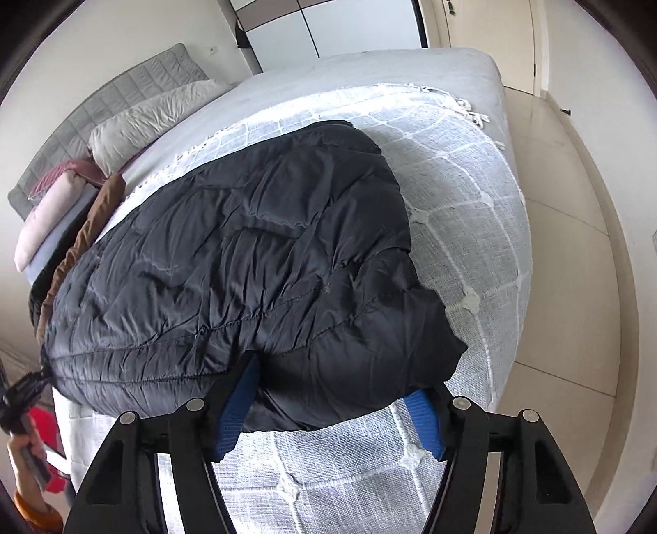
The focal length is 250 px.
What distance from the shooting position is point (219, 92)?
1.062 meters

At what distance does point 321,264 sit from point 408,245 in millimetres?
39

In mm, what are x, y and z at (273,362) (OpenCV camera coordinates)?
(-23, 32, 103)

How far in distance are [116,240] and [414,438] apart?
11.08 inches

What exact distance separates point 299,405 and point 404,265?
0.071m

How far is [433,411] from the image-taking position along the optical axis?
0.237ft

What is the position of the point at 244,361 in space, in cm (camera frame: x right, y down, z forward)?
(-3.5, 3.1, 9.7)

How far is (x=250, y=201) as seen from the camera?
0.456 ft

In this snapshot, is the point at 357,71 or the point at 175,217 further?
the point at 357,71

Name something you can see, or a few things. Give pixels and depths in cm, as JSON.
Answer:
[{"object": "pillows", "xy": [156, 120], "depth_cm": 90.4}, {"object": "jacket", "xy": [246, 263], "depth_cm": 12.1}]

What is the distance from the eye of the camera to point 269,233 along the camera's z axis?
126mm

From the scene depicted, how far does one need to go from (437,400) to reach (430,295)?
0.038 m

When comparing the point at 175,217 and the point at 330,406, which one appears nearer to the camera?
the point at 330,406

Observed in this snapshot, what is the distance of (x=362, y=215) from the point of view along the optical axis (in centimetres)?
11.3

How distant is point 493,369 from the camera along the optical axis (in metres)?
0.123

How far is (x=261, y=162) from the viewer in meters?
0.155

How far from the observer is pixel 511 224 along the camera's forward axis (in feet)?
0.539

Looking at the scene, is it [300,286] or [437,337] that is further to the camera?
[300,286]
